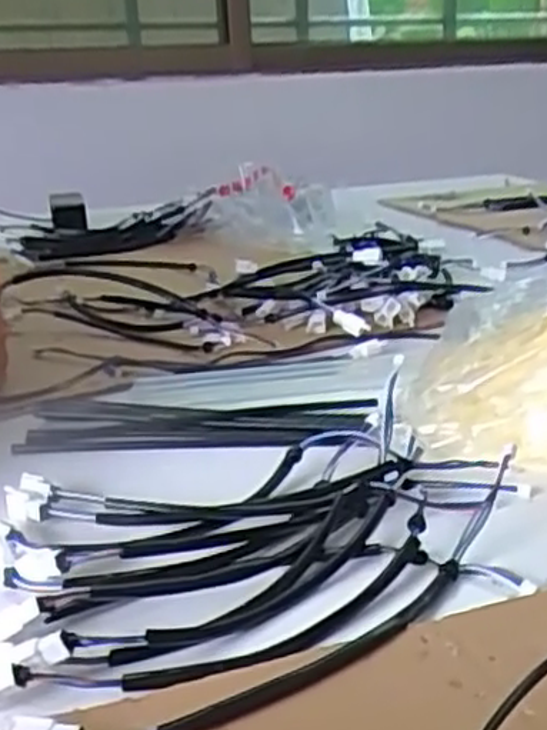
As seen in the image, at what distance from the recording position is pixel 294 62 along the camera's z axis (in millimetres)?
2564

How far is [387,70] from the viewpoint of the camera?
8.129 feet

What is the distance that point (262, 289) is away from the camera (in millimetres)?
1032

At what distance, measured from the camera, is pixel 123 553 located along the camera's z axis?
1.668 ft

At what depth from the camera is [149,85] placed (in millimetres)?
2132

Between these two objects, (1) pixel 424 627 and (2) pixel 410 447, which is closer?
(1) pixel 424 627

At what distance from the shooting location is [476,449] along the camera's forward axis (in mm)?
632

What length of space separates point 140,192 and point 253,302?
131.7 centimetres

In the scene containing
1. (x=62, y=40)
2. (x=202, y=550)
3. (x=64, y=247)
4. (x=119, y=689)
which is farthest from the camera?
(x=62, y=40)

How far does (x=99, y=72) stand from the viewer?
2227 millimetres

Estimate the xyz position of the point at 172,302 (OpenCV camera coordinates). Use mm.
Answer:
(-107, -65, 1004)

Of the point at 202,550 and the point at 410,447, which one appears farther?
the point at 410,447

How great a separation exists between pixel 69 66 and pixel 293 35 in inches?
25.66

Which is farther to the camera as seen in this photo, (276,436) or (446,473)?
(276,436)

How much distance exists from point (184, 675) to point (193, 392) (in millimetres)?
396

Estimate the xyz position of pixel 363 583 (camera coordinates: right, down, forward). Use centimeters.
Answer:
(4.8, 11.8, 49.0)

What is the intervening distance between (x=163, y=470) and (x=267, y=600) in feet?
0.745

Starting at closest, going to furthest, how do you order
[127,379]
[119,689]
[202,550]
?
[119,689] < [202,550] < [127,379]

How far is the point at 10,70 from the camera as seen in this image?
2.196 metres

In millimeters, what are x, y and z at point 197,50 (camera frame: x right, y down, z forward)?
(-177, -745, 2290)

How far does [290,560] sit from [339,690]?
0.120 m

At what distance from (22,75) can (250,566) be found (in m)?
1.917

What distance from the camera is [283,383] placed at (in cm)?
80.5
